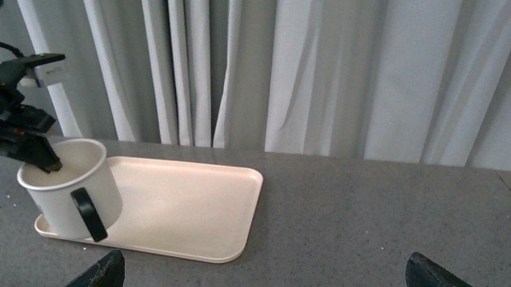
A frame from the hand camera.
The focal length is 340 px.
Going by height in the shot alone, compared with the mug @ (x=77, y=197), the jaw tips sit lower.
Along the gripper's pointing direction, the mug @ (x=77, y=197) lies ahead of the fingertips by 0.226 m.
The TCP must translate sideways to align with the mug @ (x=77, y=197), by 0.178 m to the left.
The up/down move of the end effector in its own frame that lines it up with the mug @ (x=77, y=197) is 0.121 m down.
